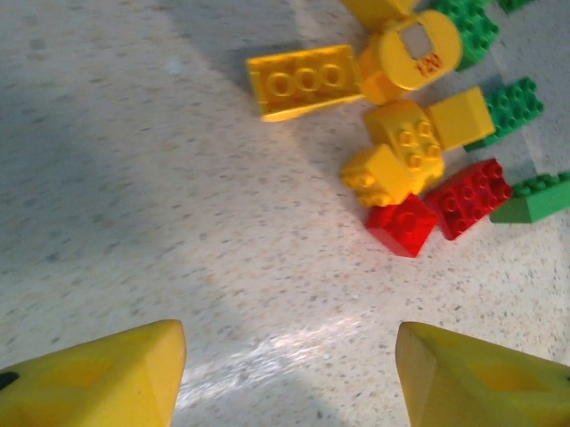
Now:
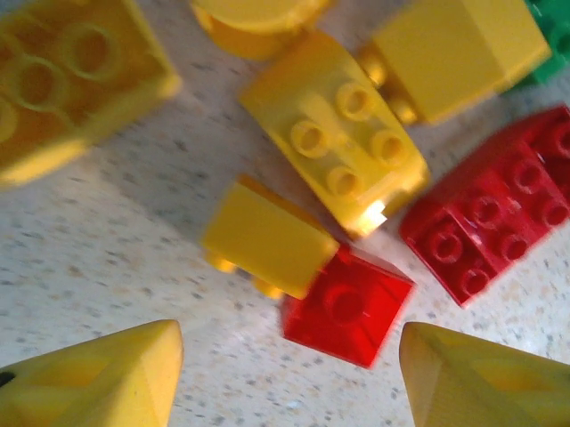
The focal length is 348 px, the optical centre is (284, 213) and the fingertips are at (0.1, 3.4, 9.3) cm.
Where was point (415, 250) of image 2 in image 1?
[436, 205]
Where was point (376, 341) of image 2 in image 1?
[419, 244]
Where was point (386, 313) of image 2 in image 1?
[425, 231]
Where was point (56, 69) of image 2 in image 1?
[316, 76]
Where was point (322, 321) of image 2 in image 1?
[398, 228]
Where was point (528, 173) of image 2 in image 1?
[482, 181]
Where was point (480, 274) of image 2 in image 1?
[464, 221]
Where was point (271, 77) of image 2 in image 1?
[387, 111]
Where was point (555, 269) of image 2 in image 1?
[484, 245]
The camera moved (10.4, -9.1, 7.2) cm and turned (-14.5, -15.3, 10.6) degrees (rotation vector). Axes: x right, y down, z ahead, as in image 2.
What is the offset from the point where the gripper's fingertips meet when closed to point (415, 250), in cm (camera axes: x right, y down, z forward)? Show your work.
Same point in image 1: (436, 205)
Lens distortion: small
With the camera's turn undone = (436, 205) rotated by (14.5, 15.3, -10.6) degrees = (563, 59)
Shift in y = 59 - 250 = -191 px
Pixels from centre = 59 - 213 = -154 px
Depth = (focal length × move down - pixels from centre × move ahead) / shift = (348 × (-9.1) - (-154) × 7.2) / (-191) = (-3166.8 - (-1108.8)) / (-191) = -2058 / (-191) = 10.8 cm
Right of the camera = (x - centre x) × depth / focal length = (415 - 284) × 10.8 / 348 = 4.1 cm
Down from the camera = (y - centre y) × depth / focal length = (250 - 213) × 10.8 / 348 = 1.1 cm
Offset = (right, down, depth) - fingertips = (4.1, 1.1, 10.8) - (0.1, 3.4, 9.3) = (4.0, -2.3, 1.5) cm
Between the fingers? no
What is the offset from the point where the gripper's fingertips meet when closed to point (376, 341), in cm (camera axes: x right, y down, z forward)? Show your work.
Same point in image 1: (419, 244)
Lens distortion: small
With the camera's turn undone = (419, 244) rotated by (14.5, 15.3, -10.6) degrees = (541, 113)
Shift in y = 113 - 341 = -228 px
Pixels from centre = 113 - 213 = -100 px
Depth = (focal length × move down - pixels from centre × move ahead) / shift = (348 × (-9.1) - (-100) × 7.2) / (-228) = (-3166.8 - (-720)) / (-228) = -2446.8 / (-228) = 10.7 cm
Right of the camera = (x - centre x) × depth / focal length = (376 - 284) × 10.7 / 348 = 2.8 cm
Down from the camera = (y - centre y) × depth / focal length = (341 - 213) × 10.7 / 348 = 3.9 cm
Offset = (right, down, depth) - fingertips = (2.8, 3.9, 10.7) - (0.1, 3.4, 9.3) = (2.7, 0.5, 1.4) cm
Between the fingers? maybe
